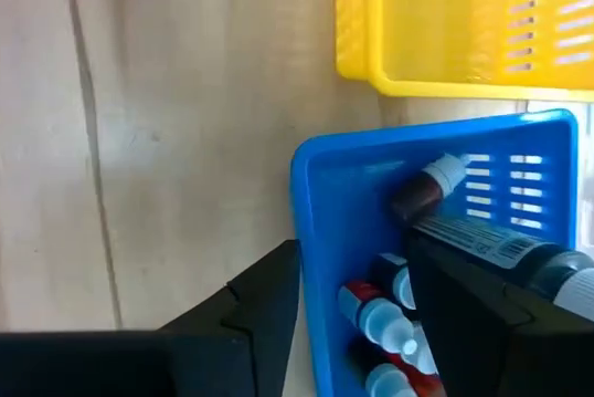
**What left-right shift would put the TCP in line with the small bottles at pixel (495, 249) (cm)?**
Right: 5.0 centimetres

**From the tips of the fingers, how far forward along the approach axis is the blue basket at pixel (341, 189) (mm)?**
Approximately 61 millimetres

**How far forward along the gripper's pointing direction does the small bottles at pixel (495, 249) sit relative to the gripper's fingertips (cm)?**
Approximately 1.9 centimetres

